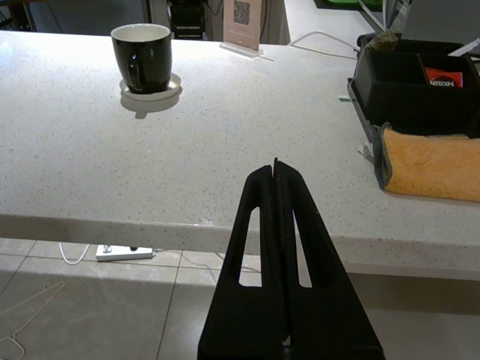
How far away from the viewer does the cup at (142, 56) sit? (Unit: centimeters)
51.4 cm
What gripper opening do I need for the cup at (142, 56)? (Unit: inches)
3.2 in
